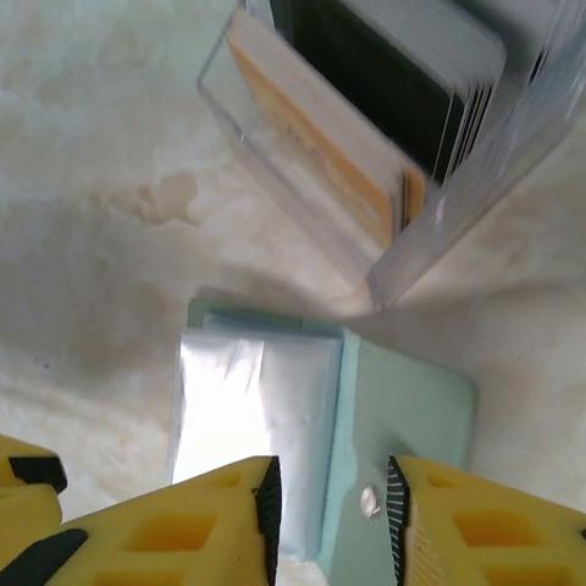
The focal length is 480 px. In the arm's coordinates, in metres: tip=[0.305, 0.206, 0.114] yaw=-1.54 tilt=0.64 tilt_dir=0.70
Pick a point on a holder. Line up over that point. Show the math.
Holder: at (410, 403)
Where the gripper would land: (445, 396)
Gap right in the picture ≈ -0.014 m
Gap up in the picture ≈ -0.004 m
Picture right, in the arm's axes = (cos(yaw), sin(yaw)) = (cos(-1.54), sin(-1.54)) = (0.031, -1.000)
Picture up, in the arm's axes = (-sin(yaw), cos(yaw)) = (1.000, 0.031)
Move = gap right · picture right + gap up · picture up = -0.014 · (0.031, -1.000) + (-0.004) · (1.000, 0.031) = (-0.004, 0.014) m
New position = tip + move = (0.305, 0.206) + (-0.004, 0.014) = (0.301, 0.220) m
Length of the move = √((-0.004)² + 0.014²) = 0.015 m
Lined up already (within 0.02 m)? 0.015 < 0.02, so yes
